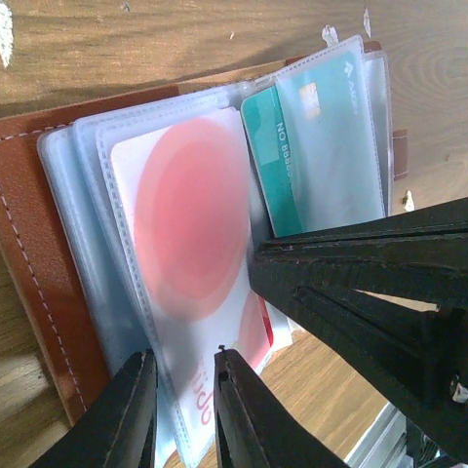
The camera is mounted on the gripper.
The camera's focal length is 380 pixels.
For the gripper to line up with the smooth teal card near <260, 111>, what vertical move in the gripper's own frame is needed? Use millimetres. No need to be exact. Up by 57 millimetres
Would the smooth teal card near <260, 111> remain out ahead of the end effector after it moves 38 millimetres forward? Answer yes or no. Yes
So is the smooth teal card near <260, 111> left of the fingers, or right of them? Right
